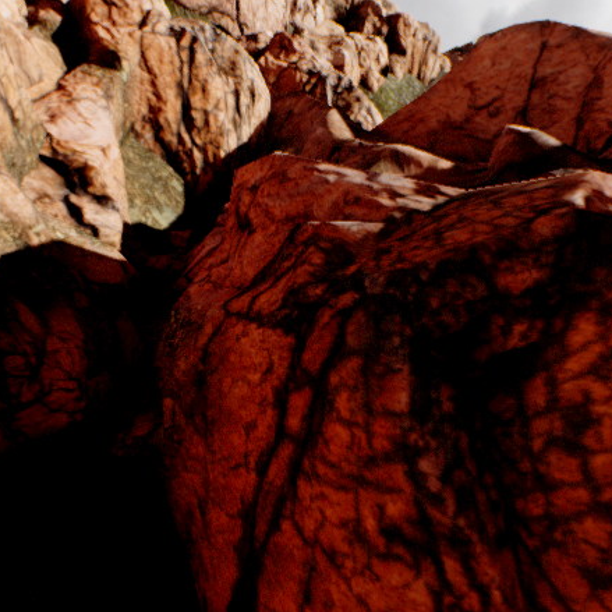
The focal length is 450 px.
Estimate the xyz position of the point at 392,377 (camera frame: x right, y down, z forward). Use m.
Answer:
(1.29, 1.10, 6.79)

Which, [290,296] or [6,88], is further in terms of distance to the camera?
[6,88]

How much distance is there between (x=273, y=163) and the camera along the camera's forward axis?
40.5ft

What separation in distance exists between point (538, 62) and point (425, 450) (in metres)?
31.0

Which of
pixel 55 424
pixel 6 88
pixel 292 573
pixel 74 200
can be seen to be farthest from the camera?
pixel 74 200

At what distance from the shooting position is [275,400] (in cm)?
856

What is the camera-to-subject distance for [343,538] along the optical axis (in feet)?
21.7

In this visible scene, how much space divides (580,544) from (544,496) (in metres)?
0.68

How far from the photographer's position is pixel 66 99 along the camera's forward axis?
68.1 feet

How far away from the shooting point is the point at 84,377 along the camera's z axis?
11.9 metres

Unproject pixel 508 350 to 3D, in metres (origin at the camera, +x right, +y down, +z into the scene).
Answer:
(3.09, 0.72, 7.08)

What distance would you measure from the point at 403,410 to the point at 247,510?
13.5ft

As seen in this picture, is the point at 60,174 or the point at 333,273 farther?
the point at 60,174

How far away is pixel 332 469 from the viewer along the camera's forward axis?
692cm

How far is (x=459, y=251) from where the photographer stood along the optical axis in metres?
7.62

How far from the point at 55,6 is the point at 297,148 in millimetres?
14984

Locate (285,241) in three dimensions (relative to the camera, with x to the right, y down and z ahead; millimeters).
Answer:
(-536, -1485, 10798)

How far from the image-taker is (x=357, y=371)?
690cm

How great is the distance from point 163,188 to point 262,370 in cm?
1750

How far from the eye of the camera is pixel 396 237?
9319 millimetres

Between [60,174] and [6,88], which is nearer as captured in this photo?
[6,88]

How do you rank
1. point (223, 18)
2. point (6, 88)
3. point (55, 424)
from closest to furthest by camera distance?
point (55, 424) → point (6, 88) → point (223, 18)

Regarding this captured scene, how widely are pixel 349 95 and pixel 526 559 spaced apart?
1387 inches
